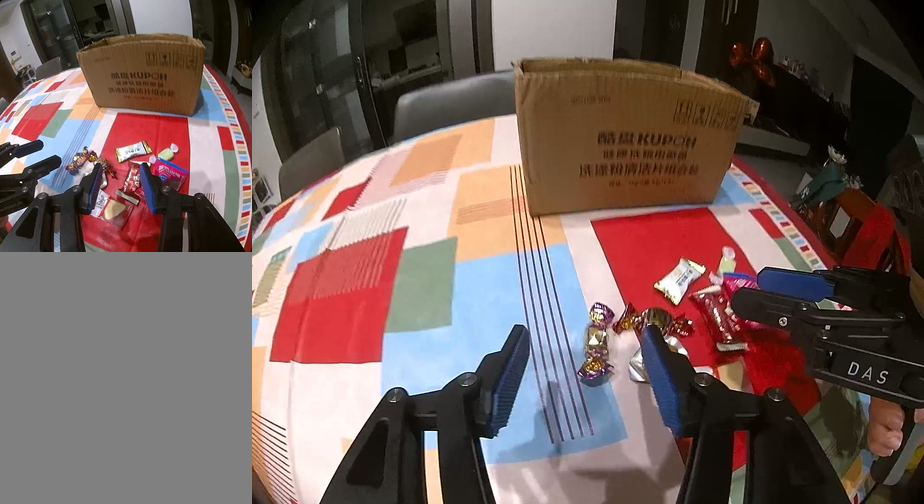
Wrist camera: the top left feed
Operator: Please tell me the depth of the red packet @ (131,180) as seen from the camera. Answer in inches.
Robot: 6.1 in
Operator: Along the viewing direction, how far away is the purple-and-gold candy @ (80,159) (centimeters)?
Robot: 20.1 cm
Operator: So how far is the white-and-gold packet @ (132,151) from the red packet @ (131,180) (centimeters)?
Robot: 5.2 cm
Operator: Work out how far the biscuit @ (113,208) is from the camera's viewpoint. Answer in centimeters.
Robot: 14.3 cm
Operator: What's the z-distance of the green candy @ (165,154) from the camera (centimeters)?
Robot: 17.8 cm
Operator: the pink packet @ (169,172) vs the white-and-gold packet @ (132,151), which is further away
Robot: the white-and-gold packet
